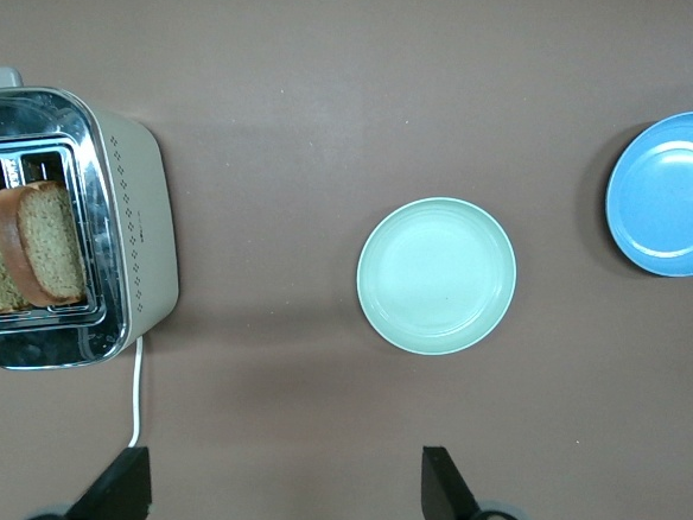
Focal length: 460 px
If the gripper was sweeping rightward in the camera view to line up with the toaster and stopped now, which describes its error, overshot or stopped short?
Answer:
Overshot
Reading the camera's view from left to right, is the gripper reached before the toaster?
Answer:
No
